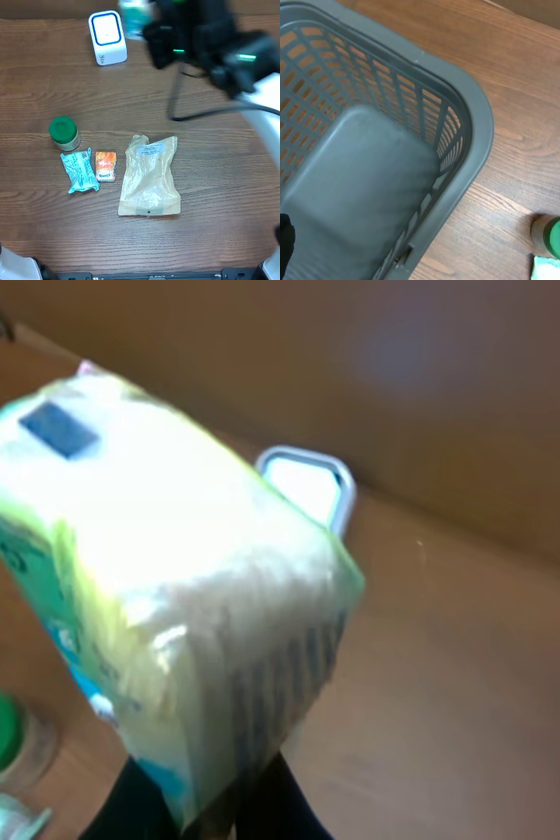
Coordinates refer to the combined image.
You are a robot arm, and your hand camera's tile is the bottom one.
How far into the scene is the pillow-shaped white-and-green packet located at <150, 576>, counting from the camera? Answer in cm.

Roughly 6 cm.

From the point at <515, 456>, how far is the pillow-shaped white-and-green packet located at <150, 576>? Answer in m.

Estimated: 0.44 m.

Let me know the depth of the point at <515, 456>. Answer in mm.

It's roughly 437 mm from the lens.

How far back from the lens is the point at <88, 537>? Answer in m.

0.07 m or so.

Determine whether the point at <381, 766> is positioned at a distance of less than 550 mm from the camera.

yes

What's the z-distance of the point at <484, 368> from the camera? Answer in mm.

Roughly 388 mm.

